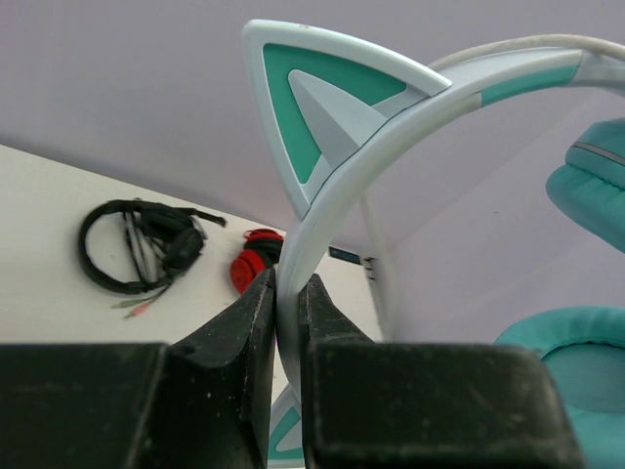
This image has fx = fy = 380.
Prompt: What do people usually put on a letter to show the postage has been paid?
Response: A stamp

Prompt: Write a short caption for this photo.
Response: A gripper holds a white and teal cat-eared headset near a pale table with other headsets on it.

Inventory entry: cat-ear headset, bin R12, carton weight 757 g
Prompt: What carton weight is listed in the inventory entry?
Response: 757 g

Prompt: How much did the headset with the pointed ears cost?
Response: The photo doesn't show a price, so I can't tell what it cost.

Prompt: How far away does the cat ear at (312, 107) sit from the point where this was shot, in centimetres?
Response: 10.4 centimeters

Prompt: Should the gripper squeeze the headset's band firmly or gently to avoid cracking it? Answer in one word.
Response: Gently

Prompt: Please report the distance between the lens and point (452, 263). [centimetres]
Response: 86.1 centimeters

